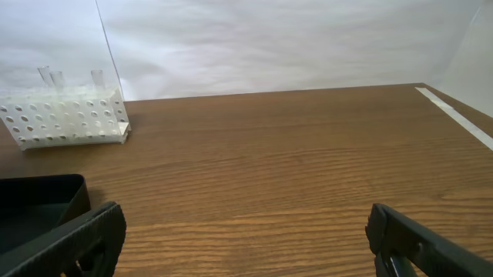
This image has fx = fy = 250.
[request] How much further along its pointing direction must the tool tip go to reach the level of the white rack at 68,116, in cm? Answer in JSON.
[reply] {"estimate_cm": 28.6}
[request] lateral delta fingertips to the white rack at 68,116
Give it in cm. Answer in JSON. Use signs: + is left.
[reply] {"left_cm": 31.9}
